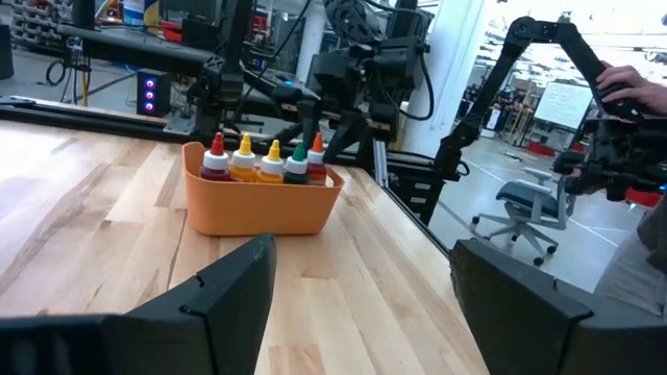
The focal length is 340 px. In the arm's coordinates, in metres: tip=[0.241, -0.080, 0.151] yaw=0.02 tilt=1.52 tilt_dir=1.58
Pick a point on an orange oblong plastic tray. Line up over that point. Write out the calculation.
Orange oblong plastic tray: pixel (235, 208)
Spot straight below the gripper: below the picture
Error right in the picture ≈ -0.103 m
Error up in the picture ≈ 0.279 m
Picture right, in the arm's axes = (cos(yaw), sin(yaw)) = (cos(0.02), sin(0.02)) = (1.000, 0.020)
Picture up, in the arm's axes = (-sin(yaw), cos(yaw)) = (-0.020, 1.000)
Move = error right * picture right + error up * picture up = -0.103 * (1.000, 0.020) + 0.279 * (-0.020, 1.000) = (-0.109, 0.277) m
Goal = tip + move = (0.241, -0.080) + (-0.109, 0.277) = (0.132, 0.197) m
Distance to move = sqrt((-0.109)^2 + 0.277^2) = 0.298 m
Lined up before moving (within 0.02 m)? 0.298 >= 0.02, so no
